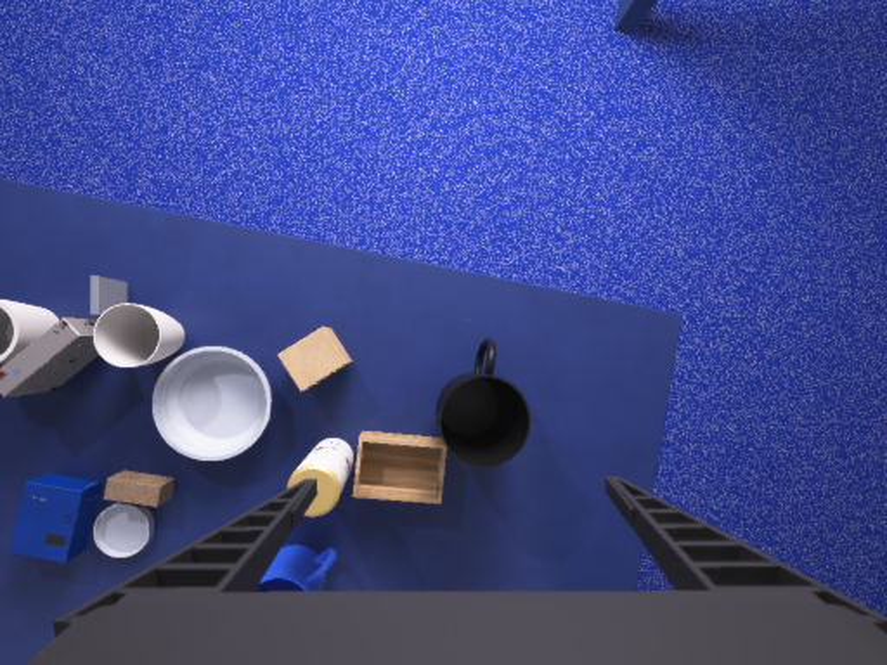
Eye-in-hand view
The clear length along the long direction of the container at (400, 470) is 9.7 cm.
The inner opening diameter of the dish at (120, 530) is 6.1 cm.
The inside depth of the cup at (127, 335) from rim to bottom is 8.0 cm.
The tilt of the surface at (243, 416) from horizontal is 1°.
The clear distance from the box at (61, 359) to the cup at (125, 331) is 1.9 cm.
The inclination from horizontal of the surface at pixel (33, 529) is 0°.
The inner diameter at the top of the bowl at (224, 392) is 12.5 cm.
